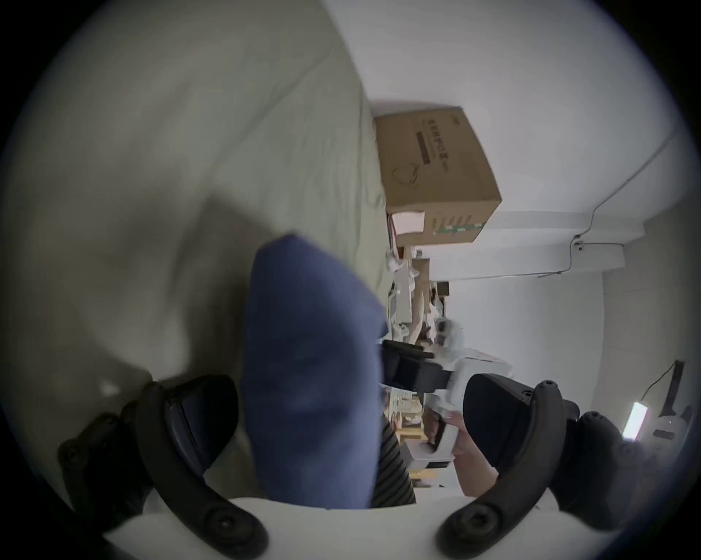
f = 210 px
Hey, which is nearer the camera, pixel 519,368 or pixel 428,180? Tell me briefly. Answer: Pixel 428,180 is closer to the camera.
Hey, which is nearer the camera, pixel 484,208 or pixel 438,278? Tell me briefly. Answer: Pixel 484,208 is closer to the camera.
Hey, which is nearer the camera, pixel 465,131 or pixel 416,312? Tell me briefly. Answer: Pixel 465,131 is closer to the camera.
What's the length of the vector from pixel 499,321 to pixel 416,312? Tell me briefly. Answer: roughly 2.70 meters
